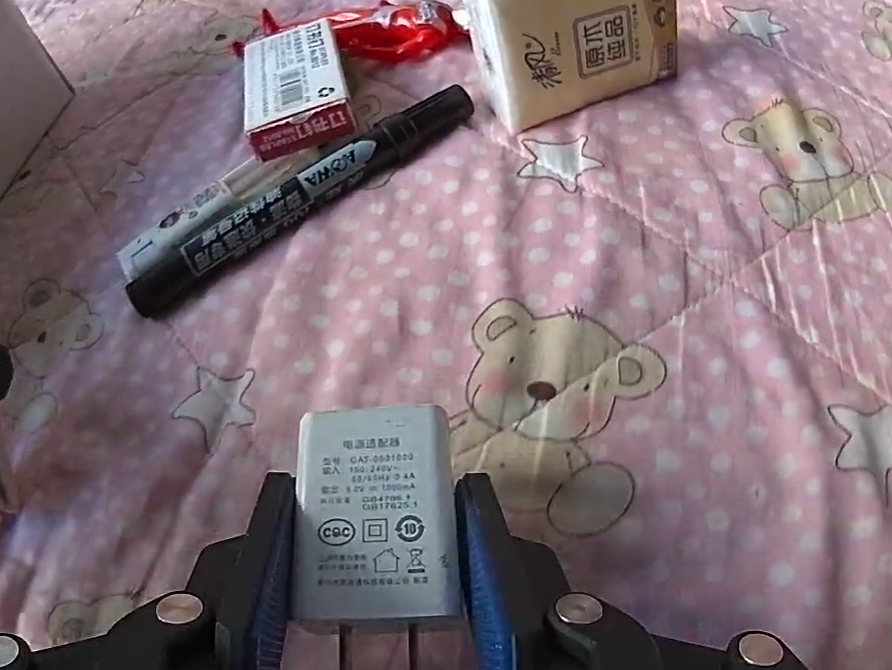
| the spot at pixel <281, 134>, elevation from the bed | 1.8 centimetres |
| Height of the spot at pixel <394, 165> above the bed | 0.0 centimetres |
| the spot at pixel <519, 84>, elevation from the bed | 1.7 centimetres |
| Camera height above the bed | 13.9 centimetres |
